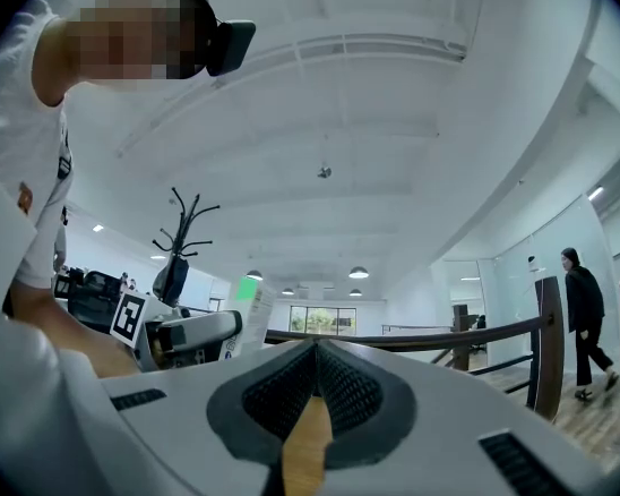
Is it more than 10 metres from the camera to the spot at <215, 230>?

No

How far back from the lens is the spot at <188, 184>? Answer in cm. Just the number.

378.6

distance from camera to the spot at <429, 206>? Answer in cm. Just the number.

286.1

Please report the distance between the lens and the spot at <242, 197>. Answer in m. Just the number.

4.265

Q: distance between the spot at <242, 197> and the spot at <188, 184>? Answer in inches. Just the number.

59.0

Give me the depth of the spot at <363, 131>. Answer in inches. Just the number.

101.7

